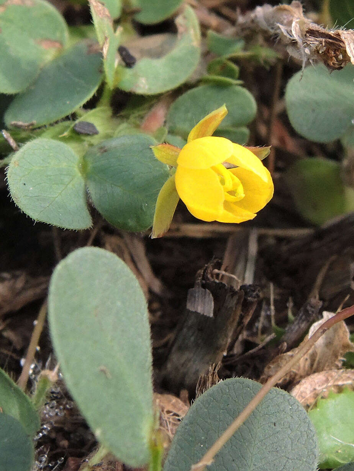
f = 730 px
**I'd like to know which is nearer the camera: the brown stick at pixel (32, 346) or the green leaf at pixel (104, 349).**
the green leaf

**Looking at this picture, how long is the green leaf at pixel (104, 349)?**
0.6 inches

